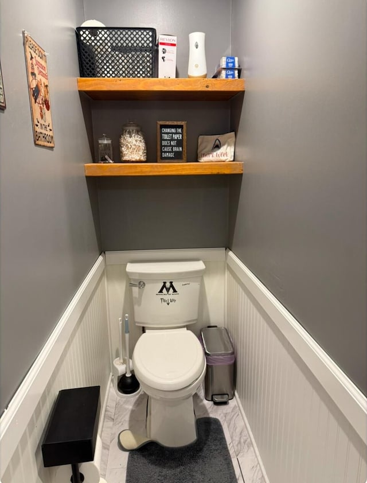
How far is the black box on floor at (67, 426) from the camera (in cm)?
89.9
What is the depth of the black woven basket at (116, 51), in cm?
158.4
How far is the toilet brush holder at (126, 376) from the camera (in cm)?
202.7
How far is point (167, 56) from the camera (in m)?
1.65
